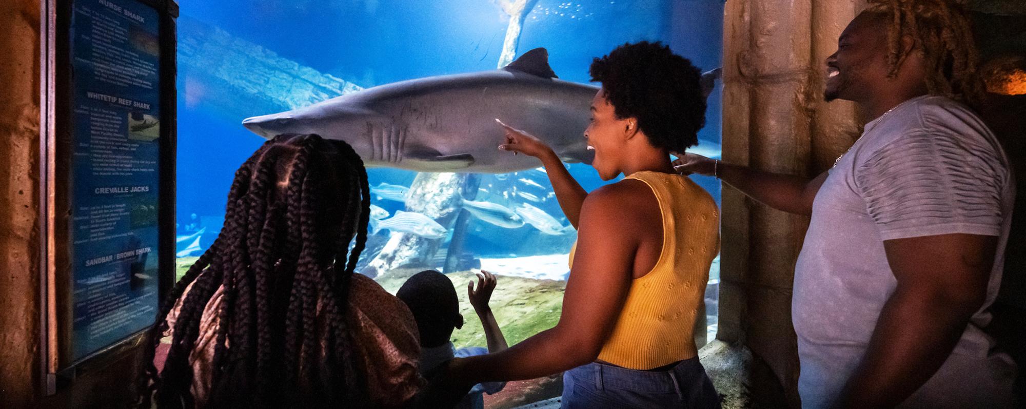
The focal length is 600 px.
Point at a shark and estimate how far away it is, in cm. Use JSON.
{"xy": [455, 118], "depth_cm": 279.1}
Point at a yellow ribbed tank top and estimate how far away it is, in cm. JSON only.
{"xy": [668, 278], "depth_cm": 112.8}
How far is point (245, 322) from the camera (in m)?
0.98
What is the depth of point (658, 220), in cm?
110.0
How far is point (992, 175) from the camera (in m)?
1.02
